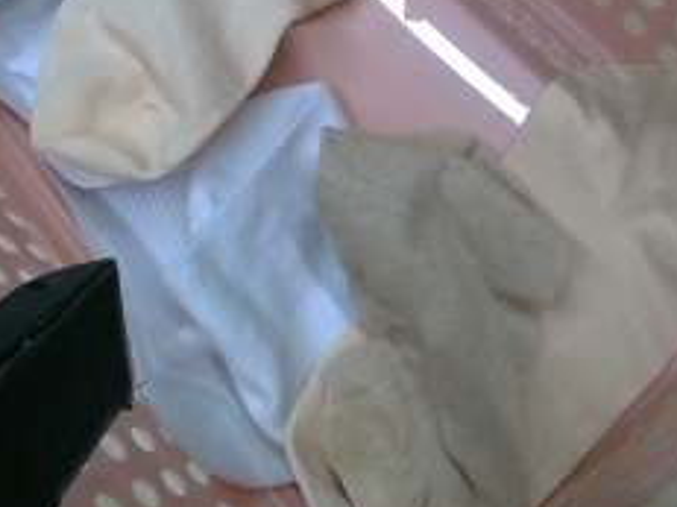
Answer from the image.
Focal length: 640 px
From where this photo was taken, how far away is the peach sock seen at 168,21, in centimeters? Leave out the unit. 20.3
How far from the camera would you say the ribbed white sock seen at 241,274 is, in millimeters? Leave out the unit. 193
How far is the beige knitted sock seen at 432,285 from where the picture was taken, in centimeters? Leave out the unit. 17.4
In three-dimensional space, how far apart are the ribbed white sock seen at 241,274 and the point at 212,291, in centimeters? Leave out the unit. 1.2
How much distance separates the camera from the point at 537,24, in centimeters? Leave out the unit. 21.8
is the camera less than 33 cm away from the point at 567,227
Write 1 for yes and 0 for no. 1
